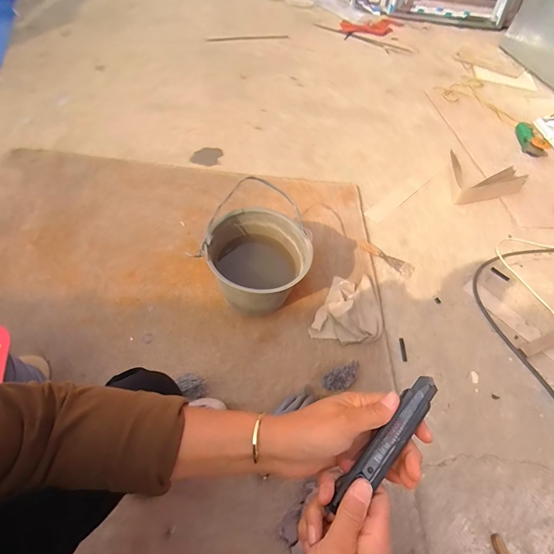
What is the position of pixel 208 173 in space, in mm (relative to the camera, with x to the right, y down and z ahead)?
(-284, -427, 1359)

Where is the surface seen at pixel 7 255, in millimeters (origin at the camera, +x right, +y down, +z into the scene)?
(-869, -70, 1048)

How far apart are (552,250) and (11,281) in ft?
6.35

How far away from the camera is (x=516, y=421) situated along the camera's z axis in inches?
36.51

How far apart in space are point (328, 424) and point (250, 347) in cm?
65.4

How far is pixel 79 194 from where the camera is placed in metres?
1.26

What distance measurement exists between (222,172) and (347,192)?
529 millimetres

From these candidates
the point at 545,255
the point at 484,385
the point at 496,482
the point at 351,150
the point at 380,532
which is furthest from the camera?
the point at 351,150

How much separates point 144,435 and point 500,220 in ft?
5.16

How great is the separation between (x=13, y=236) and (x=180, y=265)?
59.5 centimetres

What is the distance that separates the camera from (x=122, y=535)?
68.3cm

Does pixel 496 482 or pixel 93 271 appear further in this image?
pixel 93 271

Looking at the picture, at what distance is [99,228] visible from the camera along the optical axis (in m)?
1.17

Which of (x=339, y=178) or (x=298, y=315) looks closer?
(x=298, y=315)

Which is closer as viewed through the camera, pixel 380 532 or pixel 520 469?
pixel 380 532

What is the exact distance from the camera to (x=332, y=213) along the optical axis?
1.31 meters

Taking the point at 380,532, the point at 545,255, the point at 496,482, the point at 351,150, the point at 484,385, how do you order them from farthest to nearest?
1. the point at 351,150
2. the point at 545,255
3. the point at 484,385
4. the point at 496,482
5. the point at 380,532

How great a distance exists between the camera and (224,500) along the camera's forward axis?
0.73 metres

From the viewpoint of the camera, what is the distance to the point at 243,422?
1.073 feet

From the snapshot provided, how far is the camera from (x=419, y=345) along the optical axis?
1.03m

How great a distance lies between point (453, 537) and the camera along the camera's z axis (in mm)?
763

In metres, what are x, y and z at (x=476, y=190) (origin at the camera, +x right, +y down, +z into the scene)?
(0.864, -0.377, 1.473)

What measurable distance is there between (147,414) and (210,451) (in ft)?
0.23
